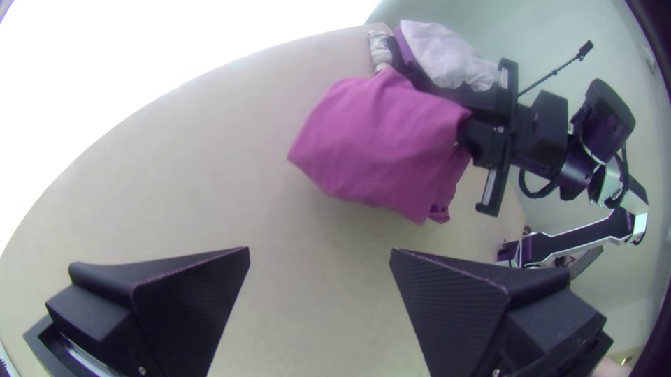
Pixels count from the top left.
estimated depth of the shirt located at (381, 143) (cm) = 19.6
camera depth of the surface at (377, 347) (cm) = 28.7
the surface at (316, 78) depth value (cm) = 38.6
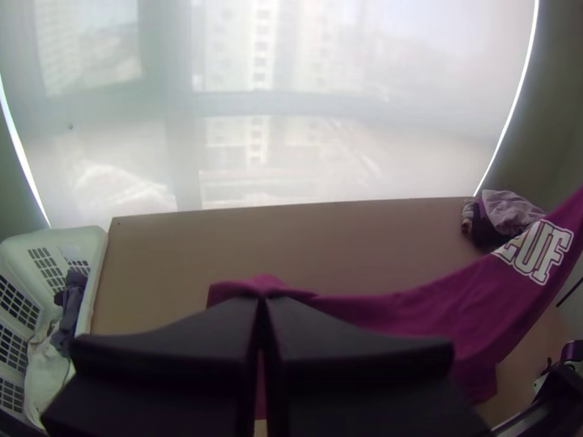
estimated depth of the surface at (342, 48) (cm) = 67.3
camera depth of the surface at (52, 197) (cm) = 70.8
the surface at (425, 111) depth value (cm) = 85.6
